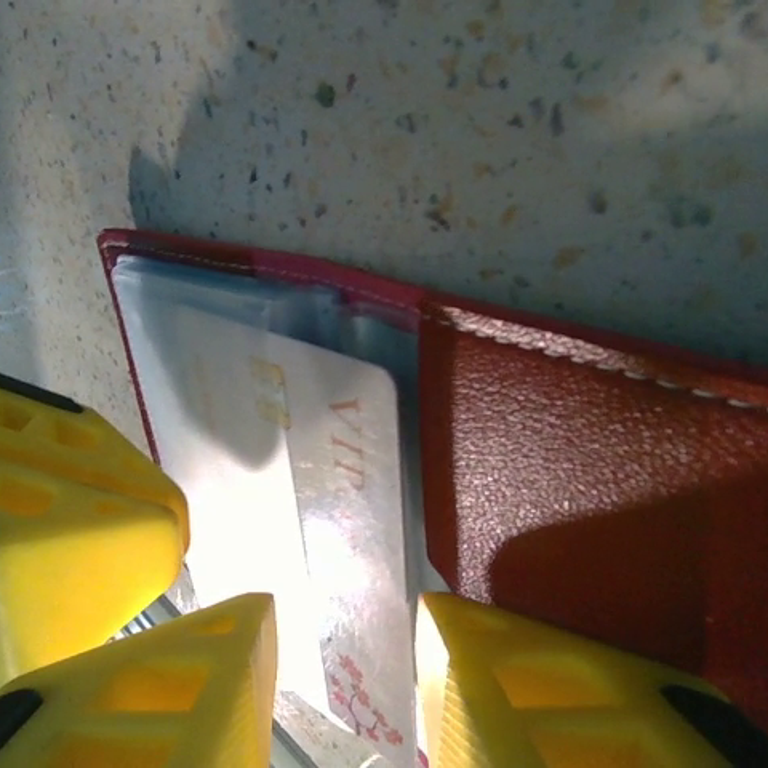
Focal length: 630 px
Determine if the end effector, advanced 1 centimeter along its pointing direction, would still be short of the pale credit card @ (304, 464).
yes
